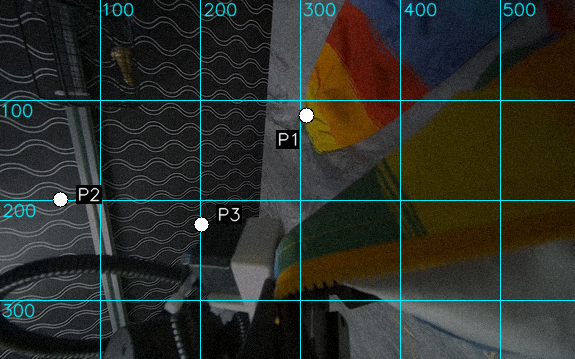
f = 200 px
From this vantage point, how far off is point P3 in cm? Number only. 60.0
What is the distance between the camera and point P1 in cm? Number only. 34.6
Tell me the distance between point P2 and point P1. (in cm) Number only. 53.8
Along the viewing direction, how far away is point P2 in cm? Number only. 42.7
